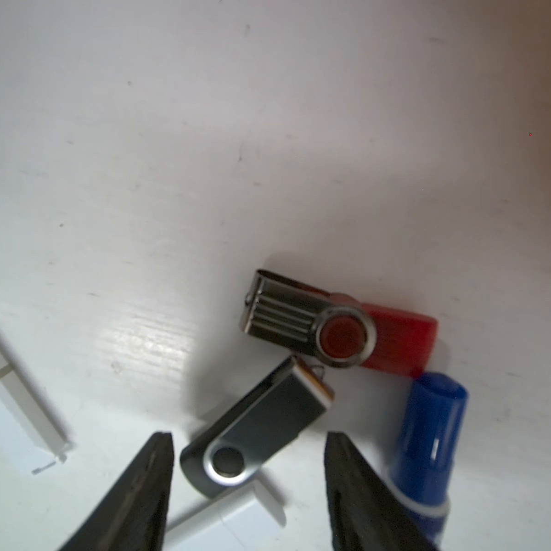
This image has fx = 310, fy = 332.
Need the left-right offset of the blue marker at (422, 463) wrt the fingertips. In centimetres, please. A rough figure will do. About 5 centimetres to the right.
